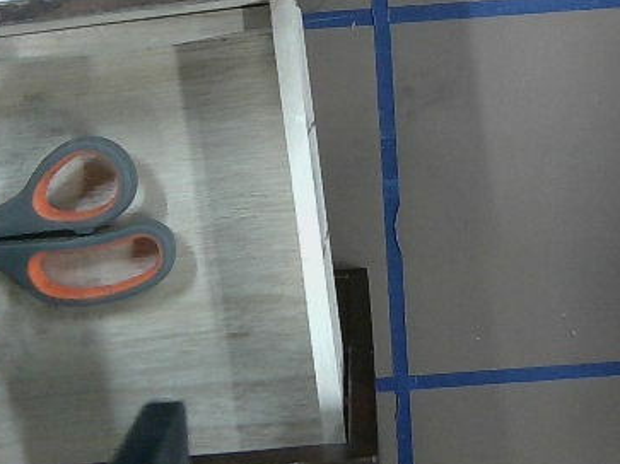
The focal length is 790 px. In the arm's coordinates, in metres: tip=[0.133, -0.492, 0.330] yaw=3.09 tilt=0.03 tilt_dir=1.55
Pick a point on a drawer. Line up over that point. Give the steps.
Drawer: at (301, 191)
Going straight down, the gripper lands at: (384, 150)
Offset right in the picture ≈ -0.039 m
Offset up in the picture ≈ 0.009 m (measured parallel to the ground, though from here the point appears below the landing spot)
Picture right, in the arm's axes = (cos(yaw), sin(yaw)) = (cos(3.09), sin(3.09)) = (-0.999, 0.052)
Picture up, in the arm's axes = (-sin(yaw), cos(yaw)) = (-0.052, -0.999)
Move = offset right × picture right + offset up × picture up = -0.039 × (-0.999, 0.052) + 0.009 × (-0.052, -0.999) = (0.038, -0.011) m
New position = tip + move = (0.133, -0.492) + (0.038, -0.011) = (0.171, -0.503) m
Length of the move = √(0.038² + (-0.011)²) = 0.040 m
Lined up before the move (within 0.02 m)? 0.040 ≥ 0.02, so no
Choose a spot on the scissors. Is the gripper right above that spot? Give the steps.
Scissors: at (70, 224)
Going straight down, the gripper lands at: (384, 150)
Offset right in the picture ≈ -0.149 m
Offset up in the picture ≈ -0.014 m
Picture right, in the arm's axes = (cos(yaw), sin(yaw)) = (cos(3.09), sin(3.09)) = (-0.999, 0.052)
Picture up, in the arm's axes = (-sin(yaw), cos(yaw)) = (-0.052, -0.999)
Move = offset right × picture right + offset up × picture up = -0.149 × (-0.999, 0.052) + (-0.014) × (-0.052, -0.999) = (0.150, 0.006) m
New position = tip + move = (0.133, -0.492) + (0.150, 0.006) = (0.283, -0.486) m
Length of the move = √(0.150² + 0.006²) = 0.150 m
Lined up (within 0.02 m)? 0.150 ≥ 0.02, so no
